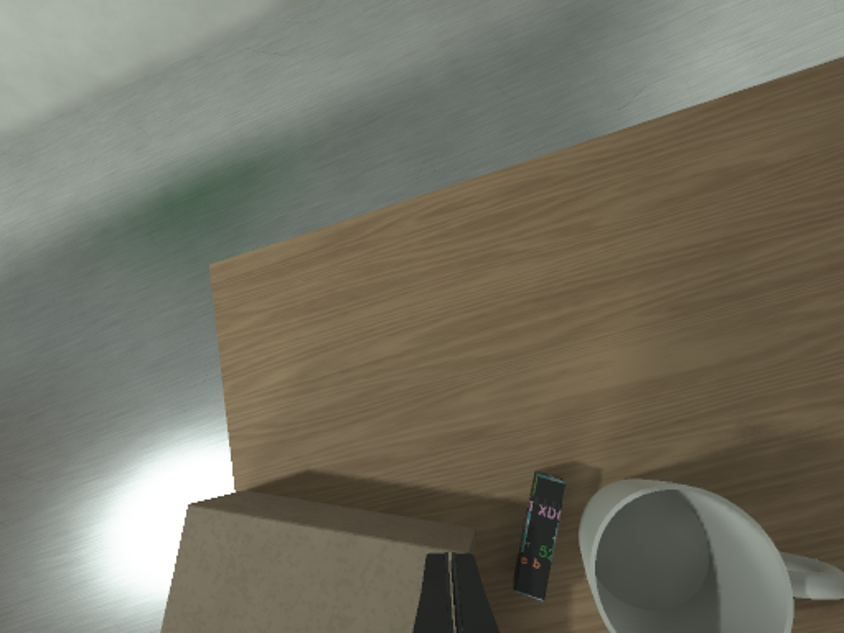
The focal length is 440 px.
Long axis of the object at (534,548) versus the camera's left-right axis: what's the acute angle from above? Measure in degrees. About 75 deg
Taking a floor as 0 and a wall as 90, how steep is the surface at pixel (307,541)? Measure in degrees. About 0 deg
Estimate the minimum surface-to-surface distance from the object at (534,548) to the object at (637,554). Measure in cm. About 1.2 cm
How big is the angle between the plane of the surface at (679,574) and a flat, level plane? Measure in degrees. About 0 deg
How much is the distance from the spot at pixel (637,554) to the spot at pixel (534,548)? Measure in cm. About 5.9 cm
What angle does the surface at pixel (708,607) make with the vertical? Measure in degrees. About 5 deg
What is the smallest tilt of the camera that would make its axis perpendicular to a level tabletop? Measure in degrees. About 18 deg
